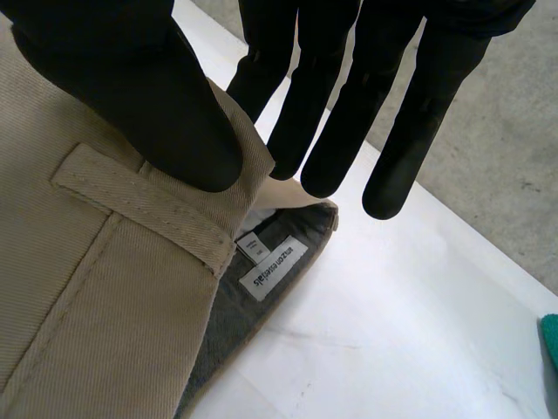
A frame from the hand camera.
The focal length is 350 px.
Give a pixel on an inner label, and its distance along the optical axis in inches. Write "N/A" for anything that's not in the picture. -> column 271, row 275, 8.8 inches
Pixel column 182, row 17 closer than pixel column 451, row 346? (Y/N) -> N
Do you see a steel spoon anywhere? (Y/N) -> N
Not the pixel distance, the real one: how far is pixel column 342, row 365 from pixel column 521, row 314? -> Around 13.2 inches.
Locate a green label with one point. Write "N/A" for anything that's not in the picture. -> N/A
